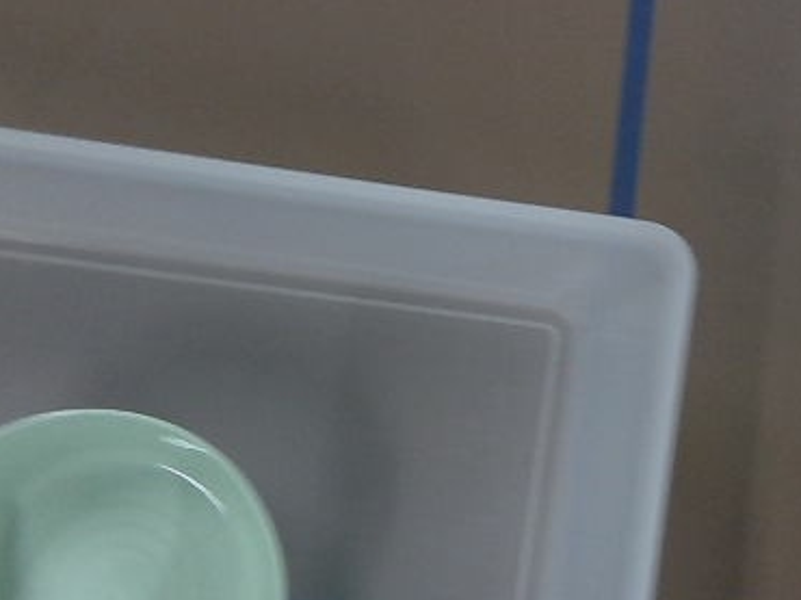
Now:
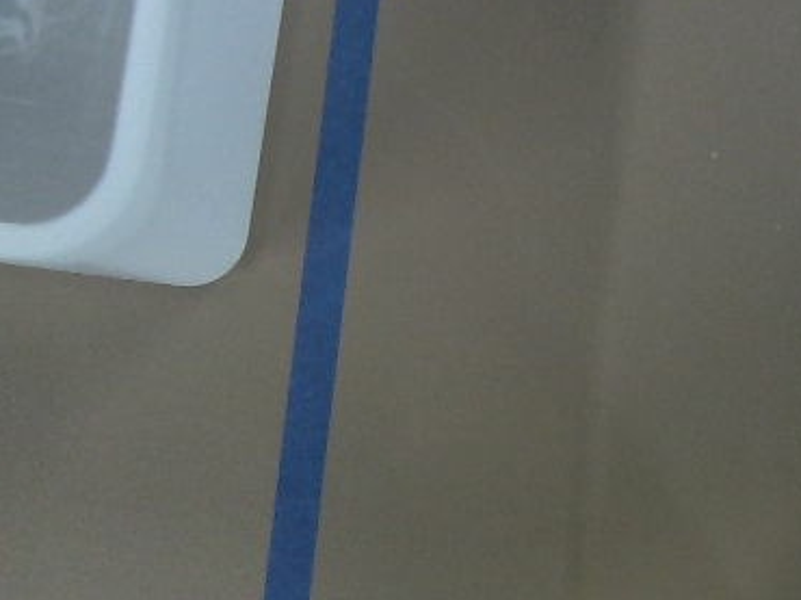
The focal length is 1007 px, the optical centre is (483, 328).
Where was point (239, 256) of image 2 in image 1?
out of view
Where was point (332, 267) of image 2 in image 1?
out of view
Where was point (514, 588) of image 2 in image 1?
out of view
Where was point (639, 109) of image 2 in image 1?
out of view
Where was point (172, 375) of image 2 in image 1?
out of view
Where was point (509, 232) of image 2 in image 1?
out of view
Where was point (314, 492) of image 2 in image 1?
out of view
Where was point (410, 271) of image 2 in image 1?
out of view
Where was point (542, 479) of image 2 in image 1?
out of view
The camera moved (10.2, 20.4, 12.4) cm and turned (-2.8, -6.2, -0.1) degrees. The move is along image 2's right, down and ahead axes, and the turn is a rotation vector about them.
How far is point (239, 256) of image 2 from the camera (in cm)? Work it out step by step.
In image 1: out of view, so can't triangulate
Depth by eye ≈ 22.4 cm
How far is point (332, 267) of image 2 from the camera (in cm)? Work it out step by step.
In image 1: out of view, so can't triangulate
Depth by eye ≈ 22.8 cm
